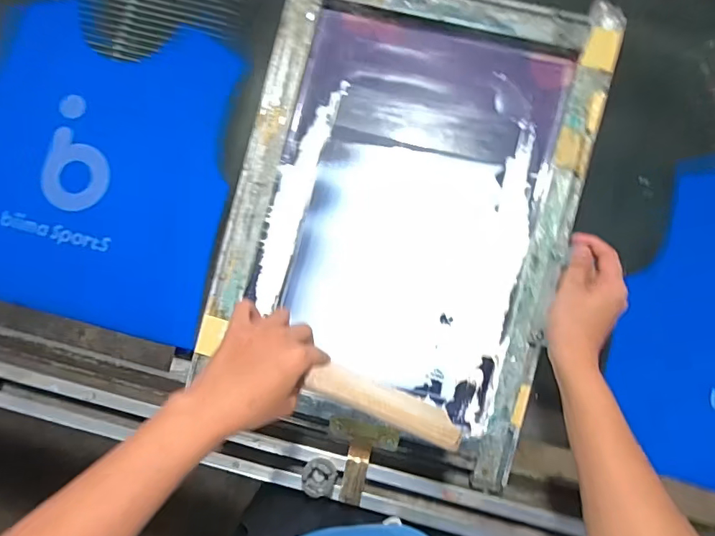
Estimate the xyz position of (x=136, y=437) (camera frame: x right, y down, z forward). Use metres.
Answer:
(-0.166, 0.128, 0.352)

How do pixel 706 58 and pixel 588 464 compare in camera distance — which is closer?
pixel 588 464

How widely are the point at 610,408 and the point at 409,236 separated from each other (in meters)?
0.293

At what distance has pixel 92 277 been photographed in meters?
0.633

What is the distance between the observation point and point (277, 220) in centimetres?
60.2

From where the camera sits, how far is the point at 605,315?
1.524ft

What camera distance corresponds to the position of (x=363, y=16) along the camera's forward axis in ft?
1.997

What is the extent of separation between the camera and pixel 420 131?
1.986ft

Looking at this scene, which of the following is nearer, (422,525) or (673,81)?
(422,525)

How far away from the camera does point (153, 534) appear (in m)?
1.268

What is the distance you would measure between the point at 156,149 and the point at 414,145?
1.174 feet

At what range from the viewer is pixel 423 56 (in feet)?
2.003

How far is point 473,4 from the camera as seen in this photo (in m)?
0.585

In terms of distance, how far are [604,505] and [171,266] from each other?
57.0 centimetres

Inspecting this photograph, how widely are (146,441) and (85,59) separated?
1.879 feet

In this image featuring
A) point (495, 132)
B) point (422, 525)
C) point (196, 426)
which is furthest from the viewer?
point (495, 132)

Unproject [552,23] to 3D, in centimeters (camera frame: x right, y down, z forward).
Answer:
(23.2, -28.9, 56.8)

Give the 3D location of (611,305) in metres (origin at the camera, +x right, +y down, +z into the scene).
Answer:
(0.254, 0.038, 0.467)

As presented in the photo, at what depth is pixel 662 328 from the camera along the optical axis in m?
0.684

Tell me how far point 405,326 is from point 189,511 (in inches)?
41.67

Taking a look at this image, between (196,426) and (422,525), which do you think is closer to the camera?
(196,426)

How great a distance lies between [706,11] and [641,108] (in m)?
0.172

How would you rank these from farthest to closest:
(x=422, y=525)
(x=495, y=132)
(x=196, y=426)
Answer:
(x=495, y=132), (x=422, y=525), (x=196, y=426)
